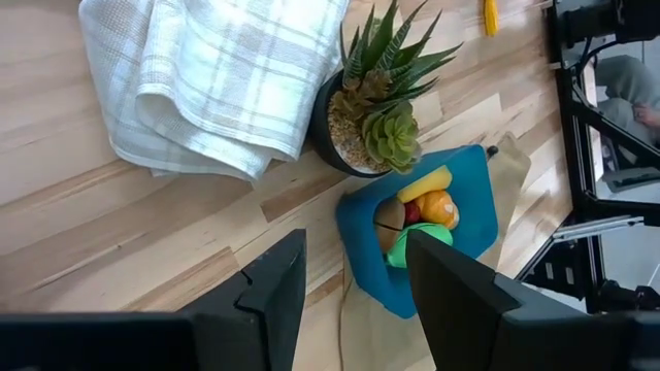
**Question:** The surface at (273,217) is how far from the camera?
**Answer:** From where the picture was taken, the surface at (273,217) is about 31.2 centimeters away.

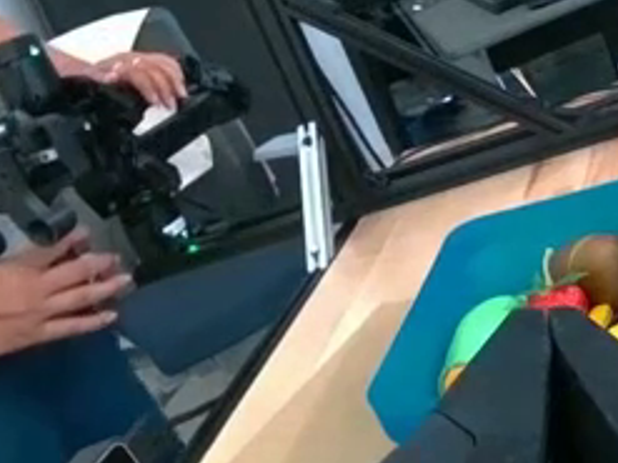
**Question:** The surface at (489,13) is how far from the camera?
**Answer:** From where the picture was taken, the surface at (489,13) is about 131.6 centimeters away.

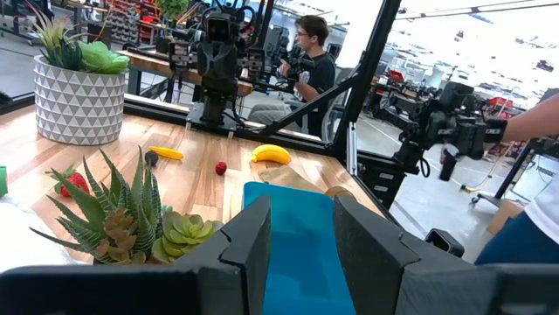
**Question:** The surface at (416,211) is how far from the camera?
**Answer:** From where the picture was taken, the surface at (416,211) is about 314.7 centimeters away.

